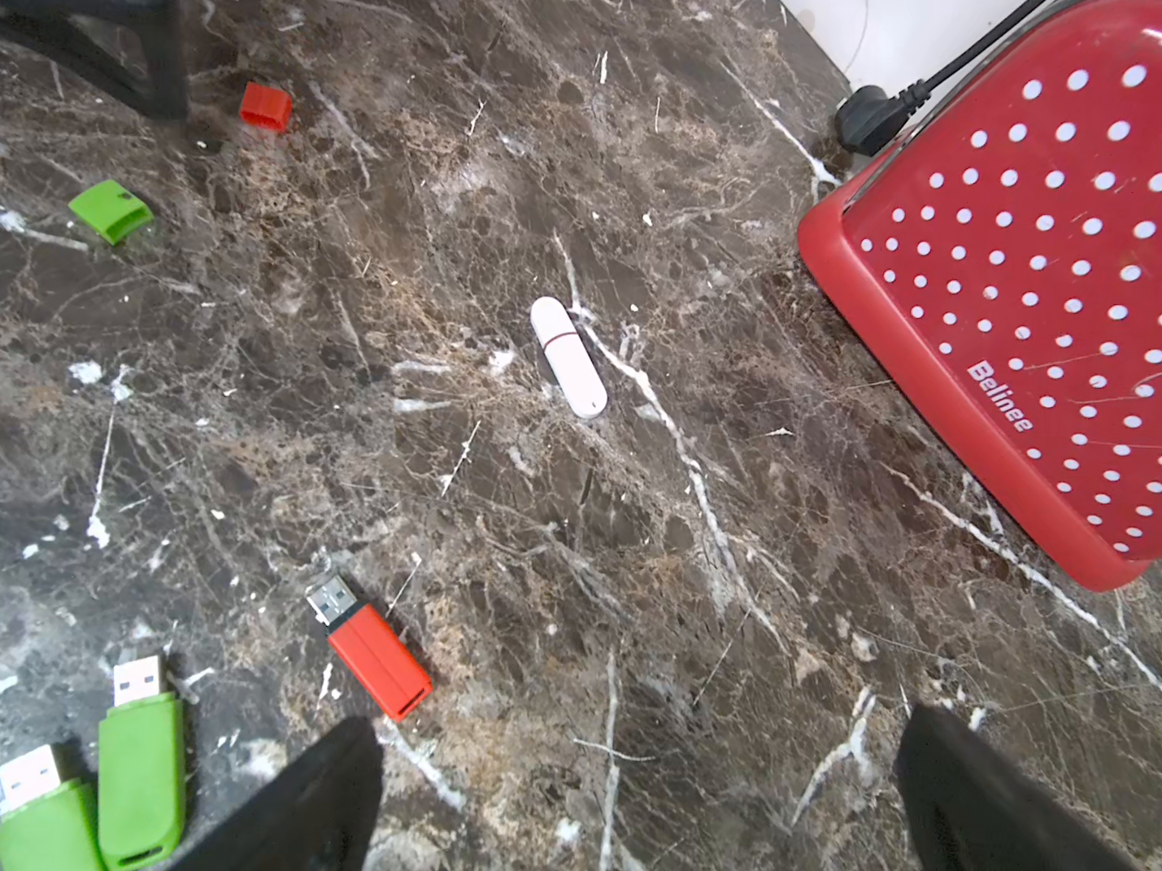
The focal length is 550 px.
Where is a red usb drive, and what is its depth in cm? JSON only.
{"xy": [363, 639], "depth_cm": 19.7}
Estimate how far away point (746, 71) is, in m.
0.387
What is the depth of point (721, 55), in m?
0.384
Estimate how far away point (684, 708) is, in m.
0.237
